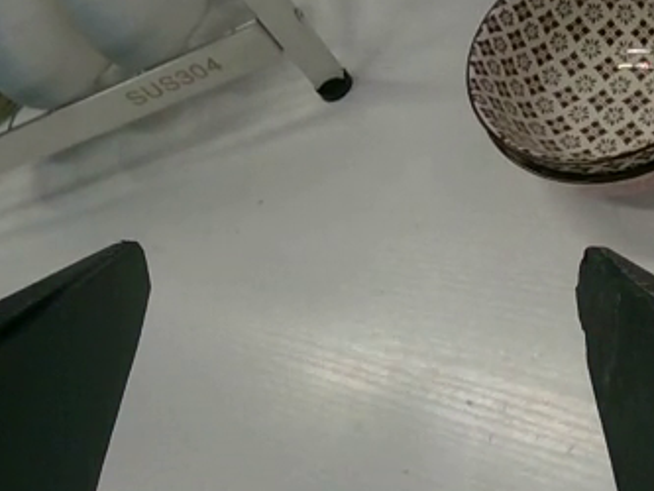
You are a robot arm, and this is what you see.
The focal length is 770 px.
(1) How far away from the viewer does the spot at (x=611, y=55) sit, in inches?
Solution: 14.2 inches.
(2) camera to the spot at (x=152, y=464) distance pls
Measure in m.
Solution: Roughly 0.432 meters from the viewpoint.
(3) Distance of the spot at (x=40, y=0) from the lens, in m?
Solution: I'd say 0.466 meters.
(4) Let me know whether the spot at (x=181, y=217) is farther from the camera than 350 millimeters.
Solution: Yes.
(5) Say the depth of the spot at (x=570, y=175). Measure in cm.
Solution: 31.1 centimeters.
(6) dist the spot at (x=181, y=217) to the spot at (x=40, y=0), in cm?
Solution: That's roughly 15.6 centimeters.
